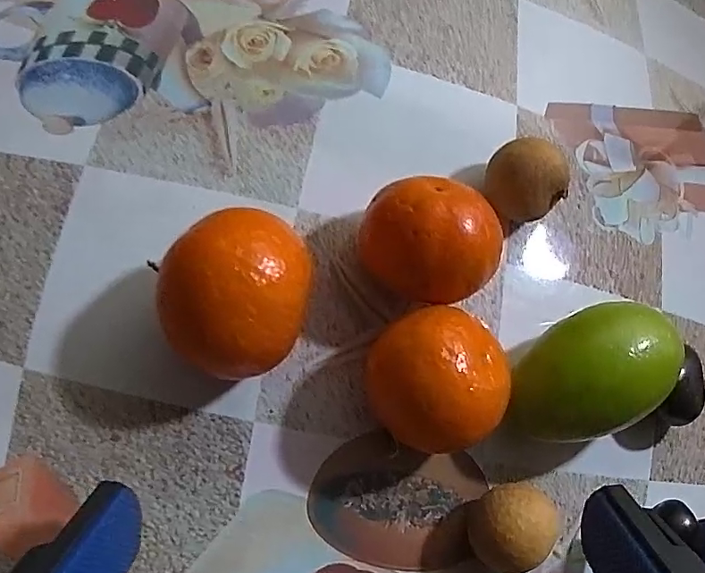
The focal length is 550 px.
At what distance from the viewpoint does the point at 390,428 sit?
13.0cm

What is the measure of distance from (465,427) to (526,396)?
0.03m

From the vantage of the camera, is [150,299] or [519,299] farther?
[519,299]

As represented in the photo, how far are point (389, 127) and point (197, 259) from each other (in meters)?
0.09

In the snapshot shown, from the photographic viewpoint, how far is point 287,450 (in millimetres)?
141

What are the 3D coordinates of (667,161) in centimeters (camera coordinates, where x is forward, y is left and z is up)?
(19.9, -13.1, 5.5)

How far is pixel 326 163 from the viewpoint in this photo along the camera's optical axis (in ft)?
0.54

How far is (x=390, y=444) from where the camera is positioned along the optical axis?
0.15 metres

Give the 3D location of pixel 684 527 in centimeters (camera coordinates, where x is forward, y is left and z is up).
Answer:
(13.7, -10.5, -7.4)

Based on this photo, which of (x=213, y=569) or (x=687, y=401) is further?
(x=687, y=401)

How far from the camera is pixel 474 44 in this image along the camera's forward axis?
0.628 ft

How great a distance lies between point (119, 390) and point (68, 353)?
18 mm

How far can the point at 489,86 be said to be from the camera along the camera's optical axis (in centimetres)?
18.7

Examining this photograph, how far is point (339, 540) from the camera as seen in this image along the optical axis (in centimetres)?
13.7

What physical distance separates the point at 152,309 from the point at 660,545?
134 millimetres

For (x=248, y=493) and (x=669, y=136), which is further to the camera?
(x=669, y=136)

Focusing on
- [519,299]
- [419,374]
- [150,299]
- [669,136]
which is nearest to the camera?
[419,374]

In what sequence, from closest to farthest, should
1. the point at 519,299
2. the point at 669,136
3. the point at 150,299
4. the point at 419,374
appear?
1. the point at 419,374
2. the point at 150,299
3. the point at 519,299
4. the point at 669,136

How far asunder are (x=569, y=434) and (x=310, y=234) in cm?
9.3

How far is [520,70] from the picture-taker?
0.632 feet

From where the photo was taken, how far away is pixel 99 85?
0.16 metres

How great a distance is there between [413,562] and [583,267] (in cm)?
11.1

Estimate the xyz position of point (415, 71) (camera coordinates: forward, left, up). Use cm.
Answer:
(18.2, -2.2, 7.6)
